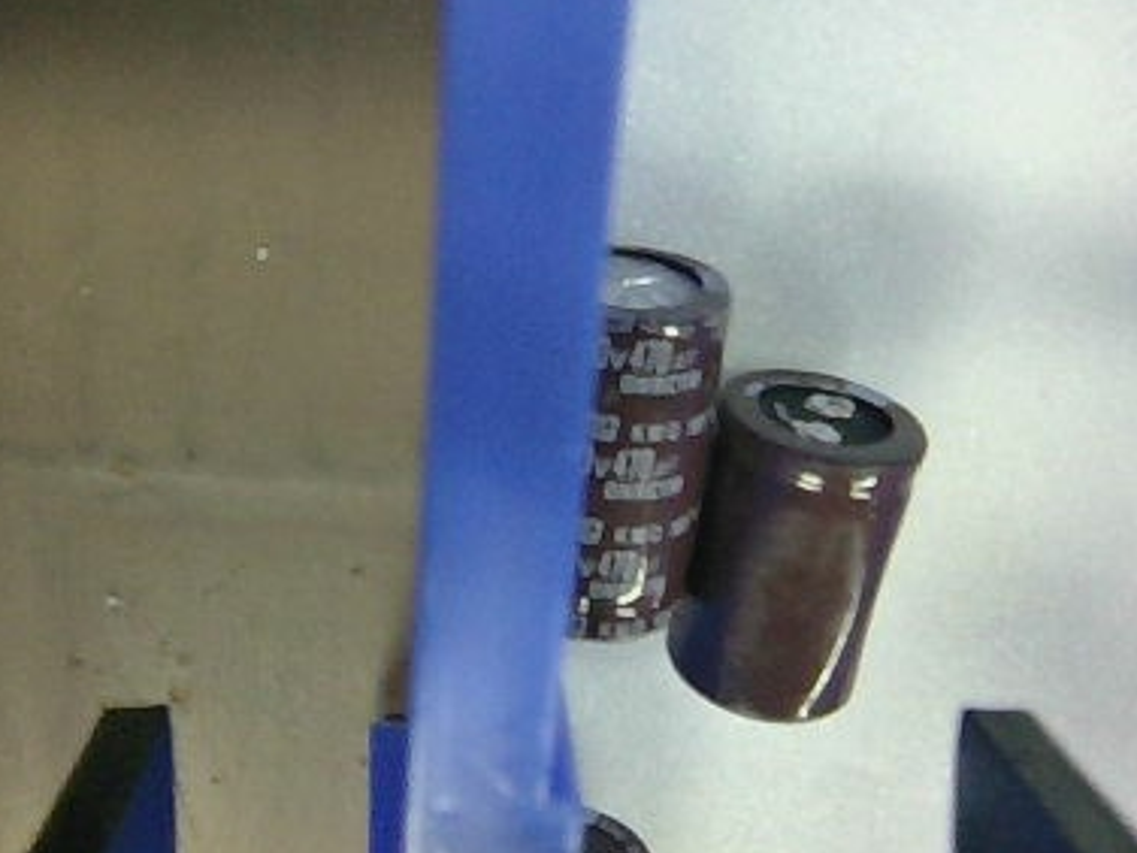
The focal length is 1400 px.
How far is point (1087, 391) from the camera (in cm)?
24.3
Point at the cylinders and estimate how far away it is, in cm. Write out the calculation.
Pixel: (793, 545)
Opposite edges: (748, 718), (832, 380)
Apparent size = √((832 - 748)² + (718 - 380)²) = 348 px
True size ≈ 5.7 cm
Depth = focal length · true size / apparent size = 1400 · 5.7 / 348 = 22.9 cm
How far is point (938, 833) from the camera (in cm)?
28.2
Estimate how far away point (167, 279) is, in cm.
23.5
